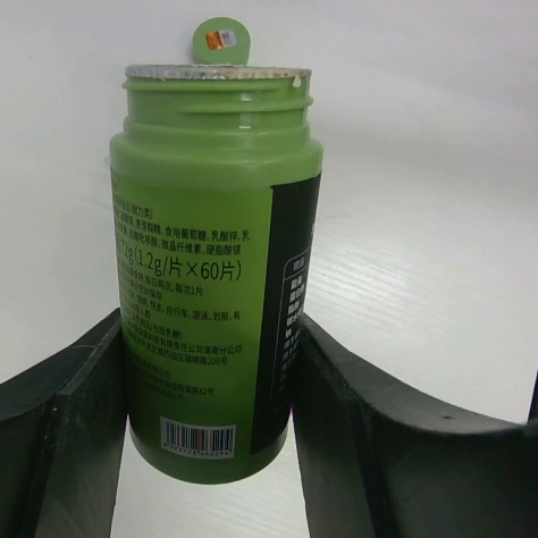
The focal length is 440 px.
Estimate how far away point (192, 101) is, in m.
0.08
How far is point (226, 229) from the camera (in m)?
0.09
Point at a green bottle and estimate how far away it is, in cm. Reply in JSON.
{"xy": [212, 278], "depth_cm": 9.2}
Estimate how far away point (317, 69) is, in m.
0.38
